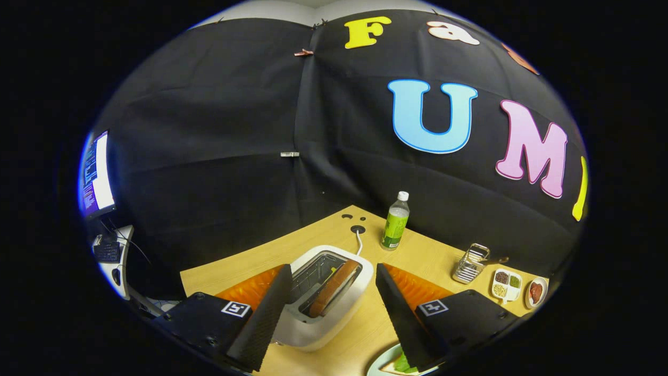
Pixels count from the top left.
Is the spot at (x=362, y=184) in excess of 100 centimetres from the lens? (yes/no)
No
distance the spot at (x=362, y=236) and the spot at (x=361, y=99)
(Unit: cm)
Roughly 64.5 centimetres
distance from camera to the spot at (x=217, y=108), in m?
Roughly 0.519 metres
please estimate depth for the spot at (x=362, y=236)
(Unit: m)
Roughly 0.591 metres
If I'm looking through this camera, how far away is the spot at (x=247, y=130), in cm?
Roughly 64.1 centimetres
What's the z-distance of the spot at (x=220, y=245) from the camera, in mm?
Roughly 652 millimetres
